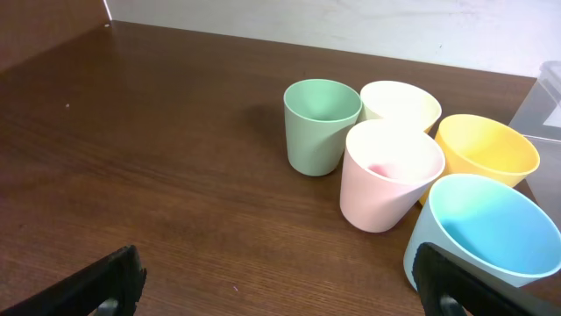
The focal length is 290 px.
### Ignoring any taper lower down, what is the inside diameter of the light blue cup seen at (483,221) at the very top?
Approx. 7.1 cm.

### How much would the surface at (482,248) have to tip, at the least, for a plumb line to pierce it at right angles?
Approx. 77 degrees.

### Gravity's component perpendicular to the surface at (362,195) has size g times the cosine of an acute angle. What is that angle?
Approx. 82 degrees.

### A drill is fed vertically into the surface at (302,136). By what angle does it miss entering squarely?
Approx. 82 degrees.

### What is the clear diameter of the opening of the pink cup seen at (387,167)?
Approx. 7.0 cm.

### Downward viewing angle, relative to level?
Approx. 44 degrees.

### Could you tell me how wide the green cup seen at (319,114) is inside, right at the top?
Approx. 6.6 cm.

